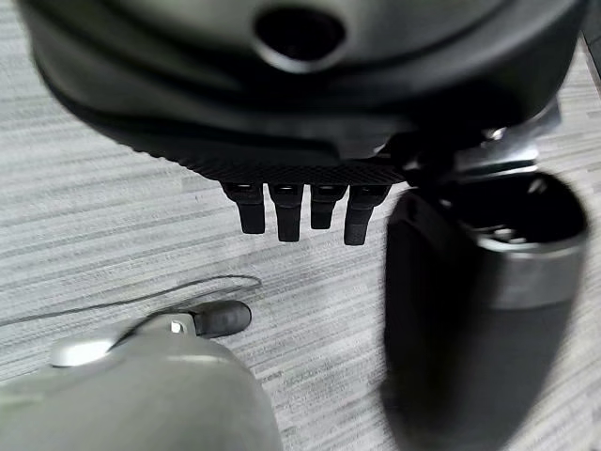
Of the two, point (89, 139) and point (489, 352), the farther is point (89, 139).
Out of point (385, 326) and point (320, 334), closest to the camera is point (385, 326).
Point (21, 318) sits 50 cm from the camera.
Along the camera's viewing axis, point (454, 239) is 9 cm out.
The distance separating point (21, 318) and point (89, 139) is roughly 35 cm.
In this image, the depth of point (426, 38) is roughly 4 cm.
Going straight from point (454, 239) to point (320, 334) covers 59 cm.
